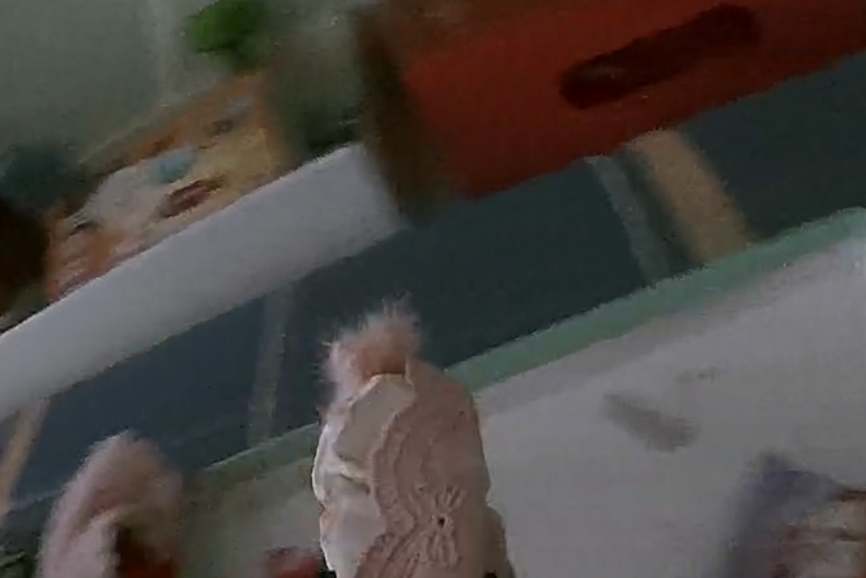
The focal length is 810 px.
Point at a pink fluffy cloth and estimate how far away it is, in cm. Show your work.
Location: (414, 538)
Opposite edges: (328, 563), (505, 541)
Size in pixels = sqrt((505 - 328)**2 + (563 - 541)**2) = 178 px
Real size ~ 2.4 cm
Distance = focal length * real size / size in pixels = 810 * 2.4 / 178 = 10.9 cm
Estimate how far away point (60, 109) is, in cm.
75.3
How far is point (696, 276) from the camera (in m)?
0.287
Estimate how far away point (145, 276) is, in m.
0.525
